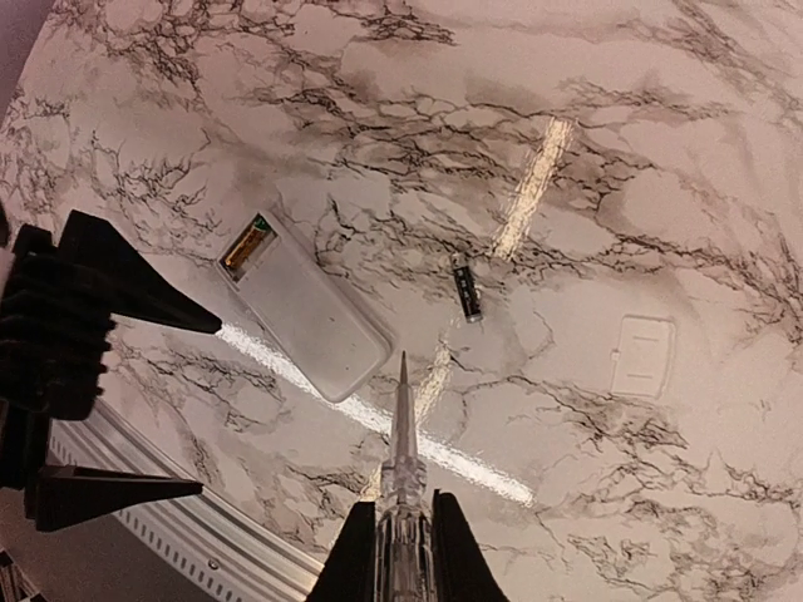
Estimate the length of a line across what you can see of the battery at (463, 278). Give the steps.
Actual span: about 4.2 cm
Endpoints: (457, 252), (475, 321)
Span in pixels = sqrt((475 - 457)^2 + (321 - 252)^2) = 71 px
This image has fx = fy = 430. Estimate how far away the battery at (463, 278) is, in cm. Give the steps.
Distance from the camera = focal length * actual span / span in pixels = 430 * 4.2 / 71 = 25.4 cm
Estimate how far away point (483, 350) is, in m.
0.258
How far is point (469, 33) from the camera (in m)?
0.247
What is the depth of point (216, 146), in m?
0.294
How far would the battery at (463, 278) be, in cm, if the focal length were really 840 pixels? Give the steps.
Distance from the camera = focal length * actual span / span in pixels = 840 * 4.2 / 71 = 49.7 cm
